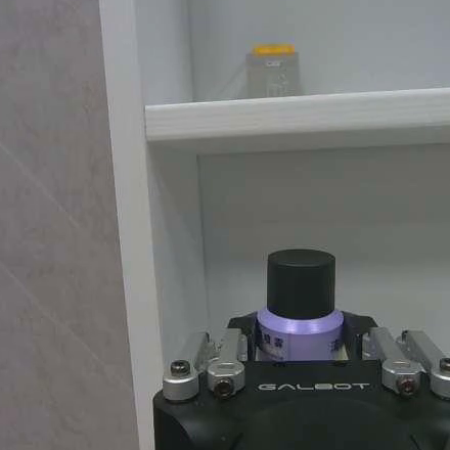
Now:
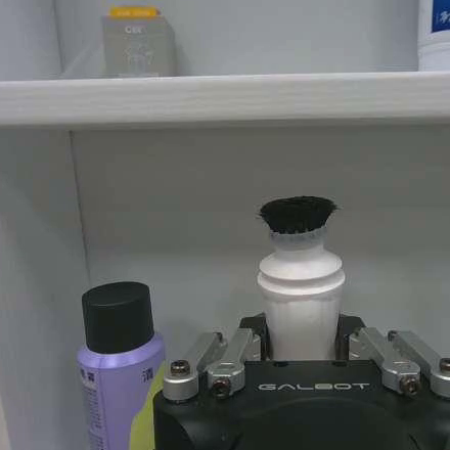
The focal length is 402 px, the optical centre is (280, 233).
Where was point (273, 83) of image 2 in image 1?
[424, 96]
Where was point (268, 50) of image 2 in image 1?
[376, 80]
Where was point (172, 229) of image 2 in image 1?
[283, 242]
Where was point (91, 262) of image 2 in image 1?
[207, 274]
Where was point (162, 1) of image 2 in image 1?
[283, 42]
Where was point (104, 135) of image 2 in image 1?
[225, 158]
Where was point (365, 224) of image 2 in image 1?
out of view
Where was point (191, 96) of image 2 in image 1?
[353, 109]
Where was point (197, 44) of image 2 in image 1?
[313, 77]
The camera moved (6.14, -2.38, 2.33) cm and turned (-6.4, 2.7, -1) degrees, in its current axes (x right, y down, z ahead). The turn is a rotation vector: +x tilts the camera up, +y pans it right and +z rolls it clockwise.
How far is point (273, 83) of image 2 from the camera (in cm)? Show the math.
Match in image 1: (424, 96)
Lens distortion: small
With the camera's turn undone = (424, 96) rotated by (6.4, -2.7, 1) degrees = (412, 49)
Shift in x = 412 - 273 = 139 px
Pixels from centre = 412 - 280 = 132 px
Depth = (focal length · move right - pixels from centre · move ahead) / shift = (402 · 6.14 - 132 · 2.33) / 139 = (2468.28 - 307.56) / 139 = 2160.72 / 139 = 15.5 cm
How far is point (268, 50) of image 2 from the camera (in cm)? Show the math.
Match in image 1: (376, 80)
Lens distortion: small
With the camera's turn undone = (376, 80) rotated by (6.4, -2.7, 1) degrees = (364, 30)
Shift in x = 364 - 268 = 96 px
Pixels from centre = 364 - 280 = 84 px
Depth = (focal length · move right - pixels from centre · move ahead) / shift = (402 · 6.14 - 84 · 2.33) / 96 = (2468.28 - 195.72) / 96 = 2272.56 / 96 = 23.7 cm
